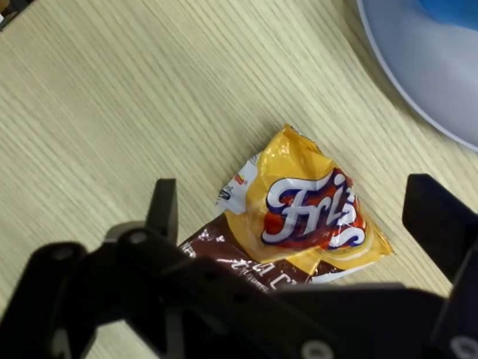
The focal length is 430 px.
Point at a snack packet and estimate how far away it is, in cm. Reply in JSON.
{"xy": [291, 234], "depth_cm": 23.1}
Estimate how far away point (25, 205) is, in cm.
27.5
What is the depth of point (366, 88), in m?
0.258
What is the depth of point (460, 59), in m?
0.251
